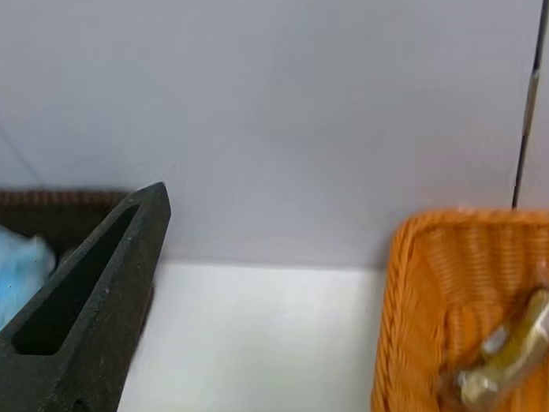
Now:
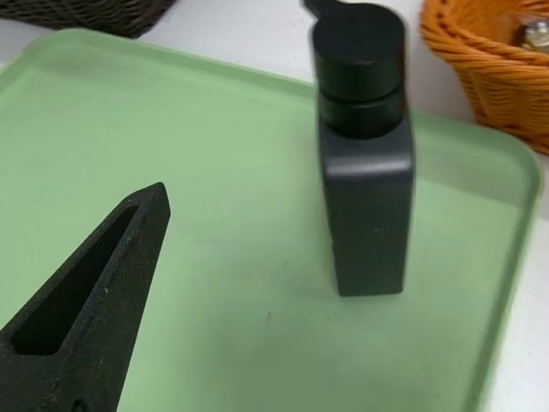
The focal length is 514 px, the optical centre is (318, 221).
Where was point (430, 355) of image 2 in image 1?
out of view
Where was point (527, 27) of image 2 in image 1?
[459, 385]
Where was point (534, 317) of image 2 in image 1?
out of view
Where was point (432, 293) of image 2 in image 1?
out of view
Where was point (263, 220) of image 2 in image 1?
out of view
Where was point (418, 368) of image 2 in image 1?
out of view
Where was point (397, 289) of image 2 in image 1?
out of view
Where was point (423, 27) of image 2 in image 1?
out of view
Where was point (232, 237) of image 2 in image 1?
out of view
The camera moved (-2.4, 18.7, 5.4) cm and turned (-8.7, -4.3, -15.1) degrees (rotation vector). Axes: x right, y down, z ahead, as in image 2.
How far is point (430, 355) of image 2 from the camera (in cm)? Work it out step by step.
Match in image 1: out of view, so can't triangulate
Depth by eye ~ 24.2 cm
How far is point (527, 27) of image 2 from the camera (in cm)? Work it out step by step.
Match in image 1: (459, 385)
Lens distortion: small
Without the rotation = (459, 385) rotated by (8.7, 4.3, 15.1) degrees = (457, 340)
Parallax in y = 340 - 27 = 313 px
Pixels from centre = 340 - 221 = 119 px
Depth = (focal length * move down - pixels from centre * move ahead) / parallax = (514 * 18.7 - 119 * 5.4) / 313 = (9611.8 - 642.6) / 313 = 8969.2 / 313 = 28.7 cm
